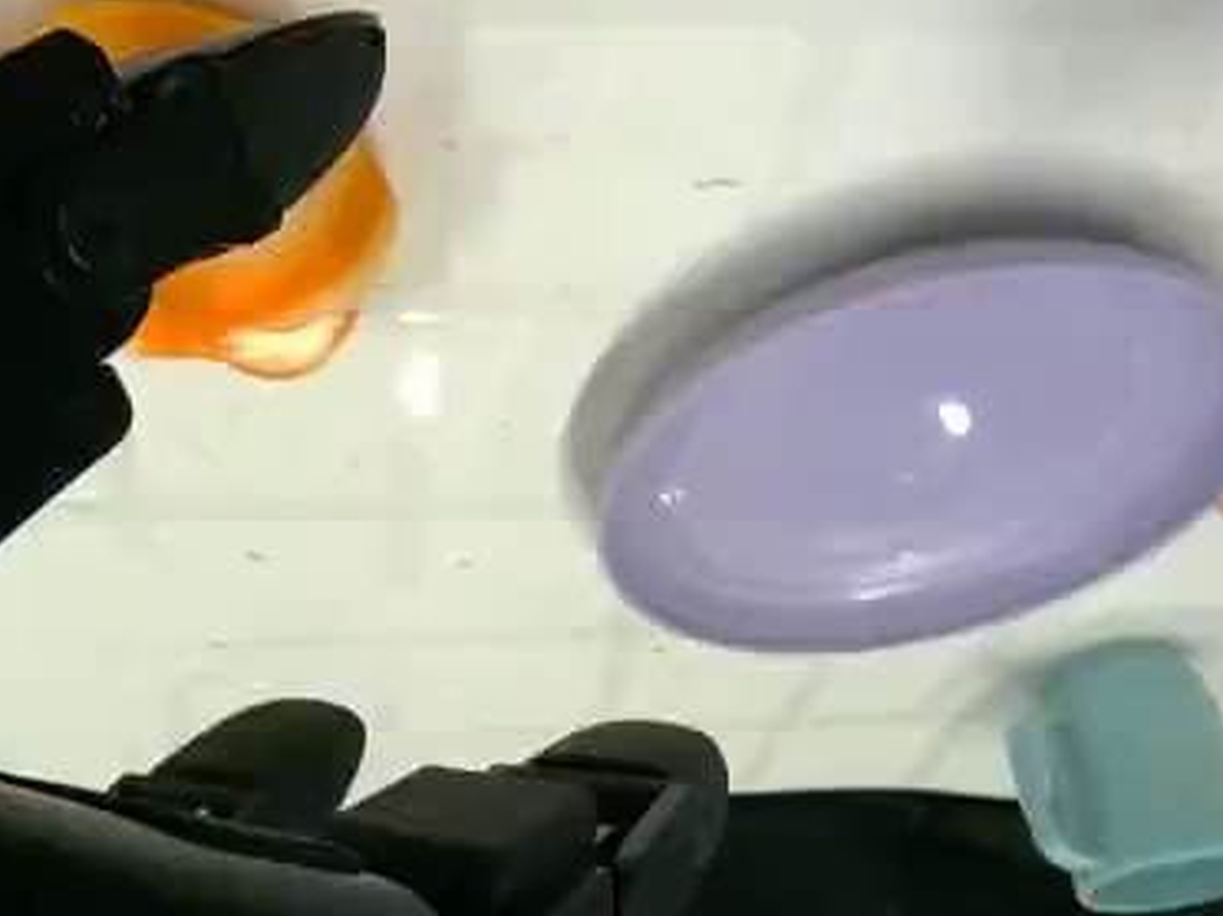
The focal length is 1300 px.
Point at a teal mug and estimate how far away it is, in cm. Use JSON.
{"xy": [1138, 779], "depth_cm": 52.1}
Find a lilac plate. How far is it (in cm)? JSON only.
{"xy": [927, 446], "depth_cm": 40.6}
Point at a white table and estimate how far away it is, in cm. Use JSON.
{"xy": [397, 525], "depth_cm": 42.2}
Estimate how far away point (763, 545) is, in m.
0.440
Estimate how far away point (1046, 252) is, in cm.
31.2
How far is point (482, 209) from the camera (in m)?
0.309
